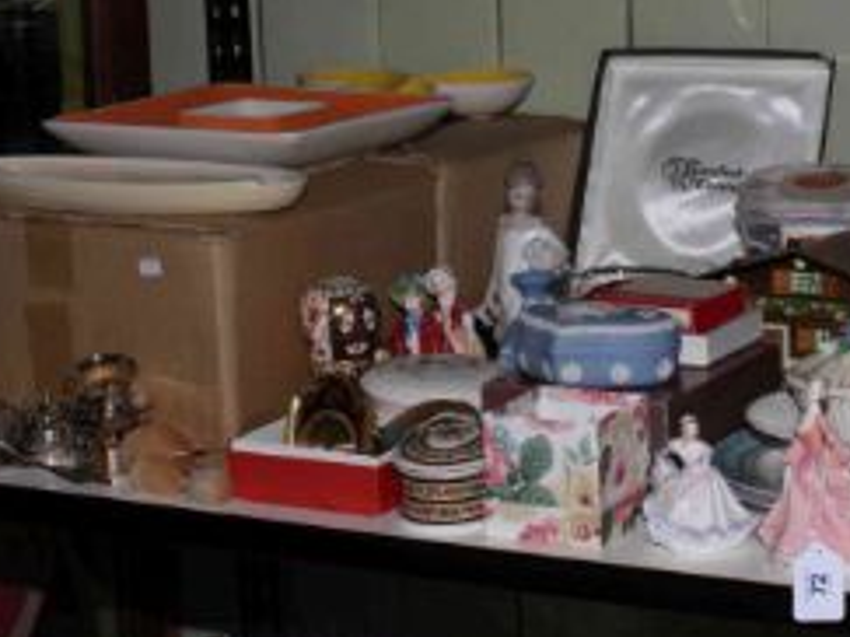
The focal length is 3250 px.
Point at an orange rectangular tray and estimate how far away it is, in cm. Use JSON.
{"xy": [239, 120], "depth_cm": 234.4}
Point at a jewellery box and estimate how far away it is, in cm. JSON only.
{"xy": [690, 152], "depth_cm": 249.1}
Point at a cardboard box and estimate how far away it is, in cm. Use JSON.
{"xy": [159, 292], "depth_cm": 221.5}
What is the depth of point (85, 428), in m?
2.21
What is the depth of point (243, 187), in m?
2.23
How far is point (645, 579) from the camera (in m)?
2.06
